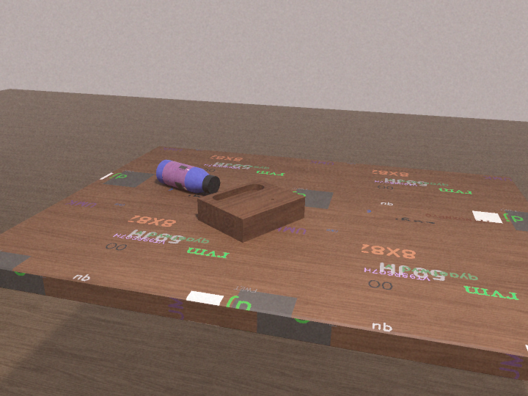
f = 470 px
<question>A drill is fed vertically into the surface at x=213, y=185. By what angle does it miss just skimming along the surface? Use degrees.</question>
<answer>0 deg.</answer>
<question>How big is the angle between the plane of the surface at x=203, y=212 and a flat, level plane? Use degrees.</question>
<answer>90 deg.</answer>
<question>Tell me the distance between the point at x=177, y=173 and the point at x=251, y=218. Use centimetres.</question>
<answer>22cm.</answer>
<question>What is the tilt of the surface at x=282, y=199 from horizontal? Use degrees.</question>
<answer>0 deg.</answer>
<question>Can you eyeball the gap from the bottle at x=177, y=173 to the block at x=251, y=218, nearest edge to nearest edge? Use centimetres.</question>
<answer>5cm.</answer>
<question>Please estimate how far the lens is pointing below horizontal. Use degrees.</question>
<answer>21 deg.</answer>
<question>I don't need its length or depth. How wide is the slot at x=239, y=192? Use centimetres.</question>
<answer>3cm.</answer>
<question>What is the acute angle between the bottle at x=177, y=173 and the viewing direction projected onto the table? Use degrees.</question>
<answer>55 deg.</answer>
